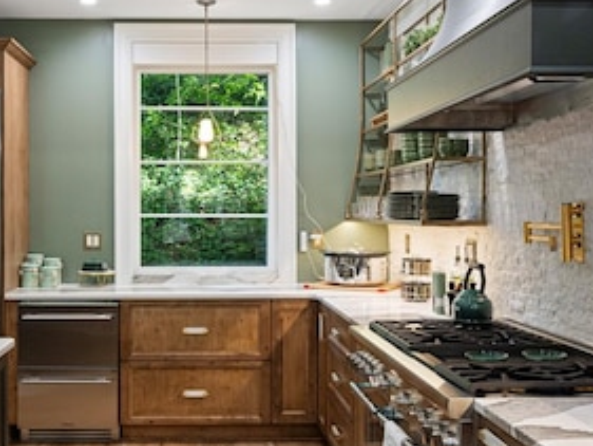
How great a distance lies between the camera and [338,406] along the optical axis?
161 inches

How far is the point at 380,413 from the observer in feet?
9.30

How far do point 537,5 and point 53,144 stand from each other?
154 inches

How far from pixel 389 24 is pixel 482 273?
1.96 metres

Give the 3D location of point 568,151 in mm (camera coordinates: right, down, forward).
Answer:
(954, -250, 2939)

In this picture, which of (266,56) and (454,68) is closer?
(454,68)

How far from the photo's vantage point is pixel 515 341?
2874mm

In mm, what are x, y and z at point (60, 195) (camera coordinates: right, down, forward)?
(-1553, -179, 5291)

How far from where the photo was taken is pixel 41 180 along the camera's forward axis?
527 centimetres

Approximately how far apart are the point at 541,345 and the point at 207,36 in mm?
3383

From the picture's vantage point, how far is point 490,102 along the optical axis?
313cm

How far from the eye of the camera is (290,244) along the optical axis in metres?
5.44

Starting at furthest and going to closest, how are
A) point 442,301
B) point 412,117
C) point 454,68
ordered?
point 442,301
point 412,117
point 454,68

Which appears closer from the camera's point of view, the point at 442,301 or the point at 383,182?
the point at 442,301

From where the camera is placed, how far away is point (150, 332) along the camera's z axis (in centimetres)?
474

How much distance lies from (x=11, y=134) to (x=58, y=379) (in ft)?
4.84

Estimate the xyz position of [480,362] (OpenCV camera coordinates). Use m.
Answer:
(0.55, 0.42, 2.47)

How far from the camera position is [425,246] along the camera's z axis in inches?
186

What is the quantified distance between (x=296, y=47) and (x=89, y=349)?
93.1 inches

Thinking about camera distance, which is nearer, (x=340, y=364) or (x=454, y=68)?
(x=454, y=68)

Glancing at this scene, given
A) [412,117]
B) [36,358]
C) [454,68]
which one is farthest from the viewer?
[36,358]

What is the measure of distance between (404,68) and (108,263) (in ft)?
7.67

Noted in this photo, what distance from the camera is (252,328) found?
478 cm
